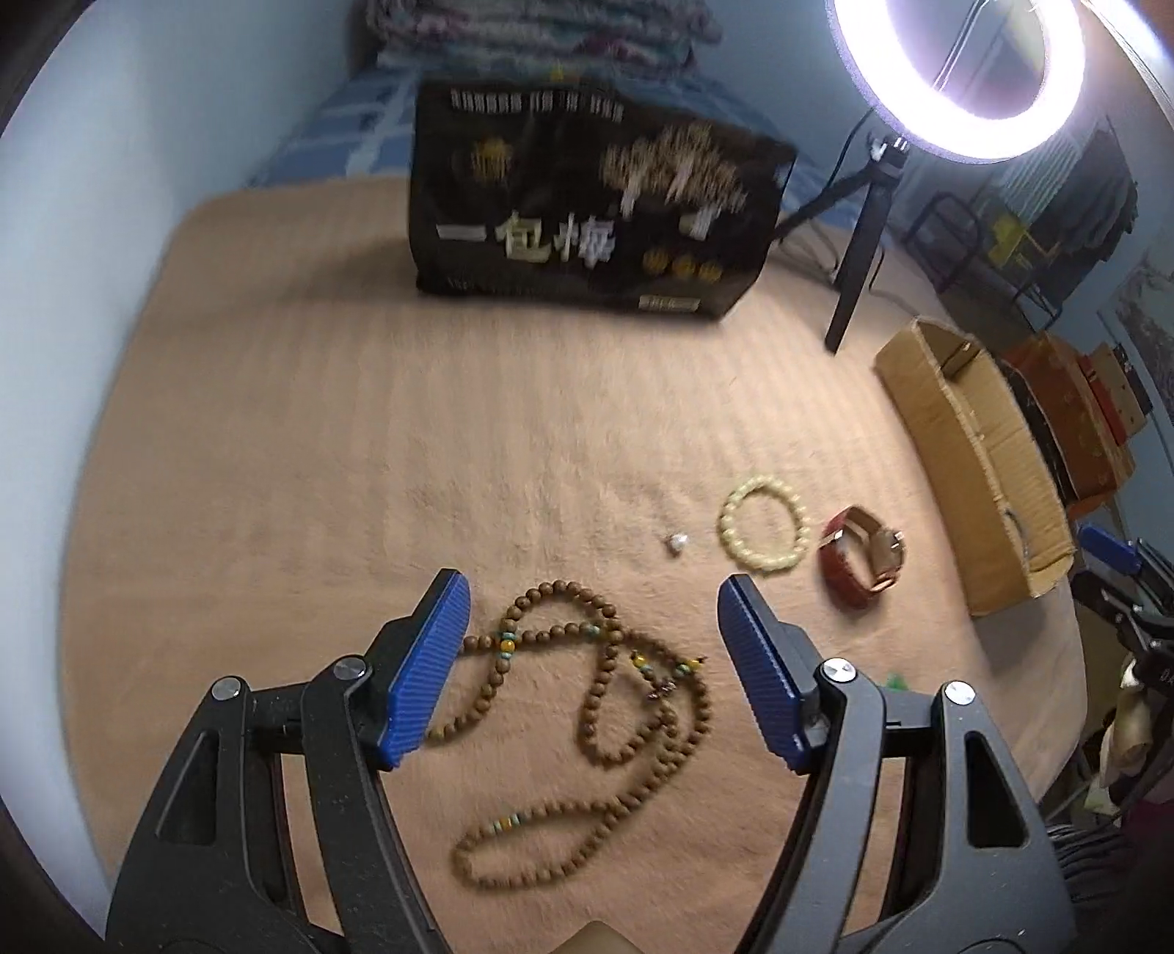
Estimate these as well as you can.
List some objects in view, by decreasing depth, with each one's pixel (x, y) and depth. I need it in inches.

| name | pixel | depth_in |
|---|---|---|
| black tripod | [882, 175] | 10.0 |
| brown leather wristwatch | [884, 547] | 9.5 |
| black printed bag | [588, 195] | 9.4 |
| pale yellow bead bracelet | [732, 542] | 9.3 |
| brown wooden bead necklace | [679, 692] | 7.6 |

